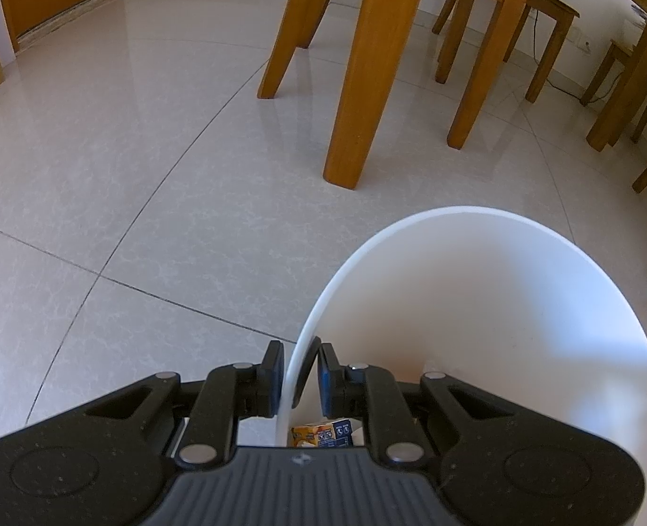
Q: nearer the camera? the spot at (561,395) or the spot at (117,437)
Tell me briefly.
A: The spot at (117,437), it seems.
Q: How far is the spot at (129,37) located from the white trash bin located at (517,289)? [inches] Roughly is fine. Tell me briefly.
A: approx 48 inches
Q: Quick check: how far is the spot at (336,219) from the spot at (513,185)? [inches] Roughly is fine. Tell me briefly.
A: Roughly 17 inches in a straight line.
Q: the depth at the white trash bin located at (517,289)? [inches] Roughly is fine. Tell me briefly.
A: About 8 inches from the camera.
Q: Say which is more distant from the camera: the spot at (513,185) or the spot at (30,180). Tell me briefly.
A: The spot at (513,185), I'd say.
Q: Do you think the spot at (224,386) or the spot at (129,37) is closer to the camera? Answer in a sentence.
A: The spot at (224,386) sits closer.
